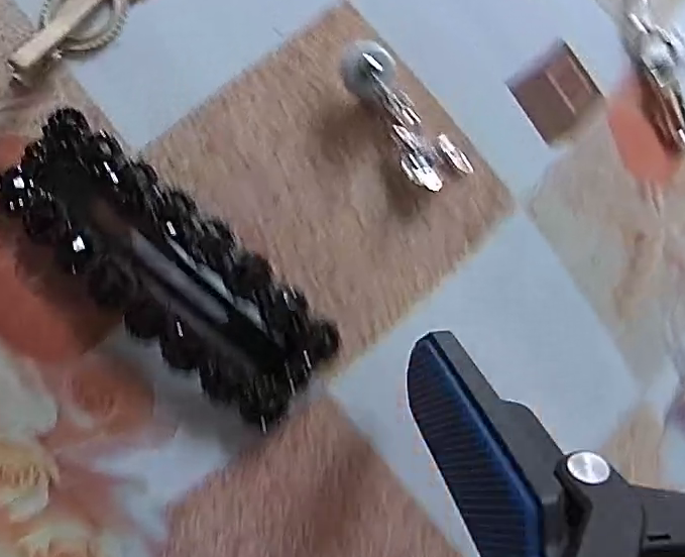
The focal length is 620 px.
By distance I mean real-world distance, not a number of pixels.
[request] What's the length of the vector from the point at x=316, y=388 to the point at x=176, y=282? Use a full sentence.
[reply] The distance of the point at x=316, y=388 from the point at x=176, y=282 is about 3.9 cm.
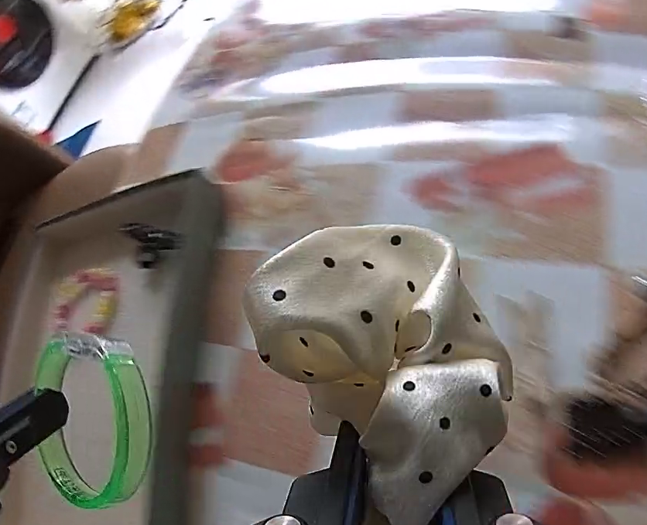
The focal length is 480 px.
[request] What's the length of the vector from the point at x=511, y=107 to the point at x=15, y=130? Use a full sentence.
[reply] The distance of the point at x=511, y=107 from the point at x=15, y=130 is about 81.4 cm.
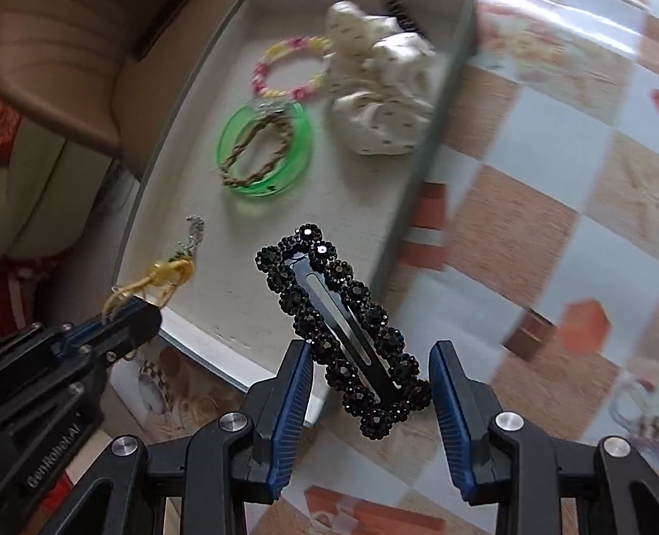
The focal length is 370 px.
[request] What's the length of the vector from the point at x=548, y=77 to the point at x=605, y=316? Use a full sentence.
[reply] The distance of the point at x=548, y=77 from the point at x=605, y=316 is about 15.4 cm.
